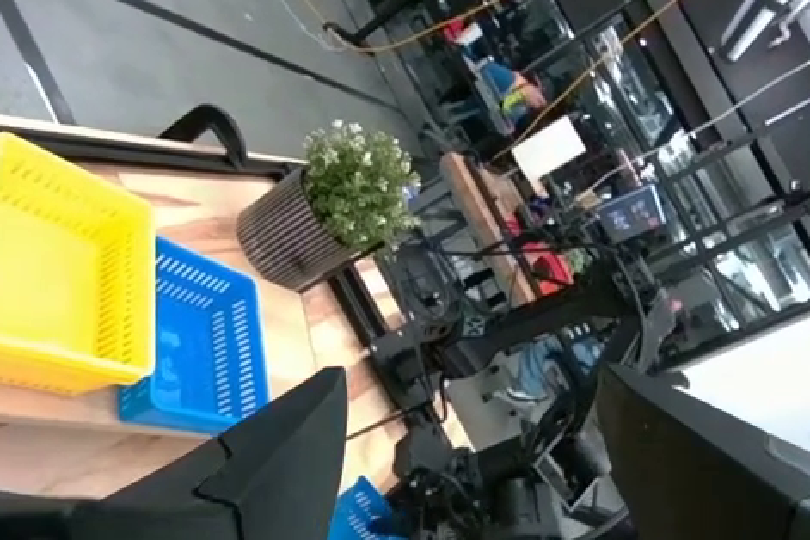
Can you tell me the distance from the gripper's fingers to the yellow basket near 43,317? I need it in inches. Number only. 14.9
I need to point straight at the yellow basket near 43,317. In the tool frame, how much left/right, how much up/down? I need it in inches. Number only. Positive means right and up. (-10.6, -3.5)
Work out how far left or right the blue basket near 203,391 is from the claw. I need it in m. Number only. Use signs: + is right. -0.205
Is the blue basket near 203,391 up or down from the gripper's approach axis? down
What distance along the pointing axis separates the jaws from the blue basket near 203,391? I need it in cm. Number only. 33.7
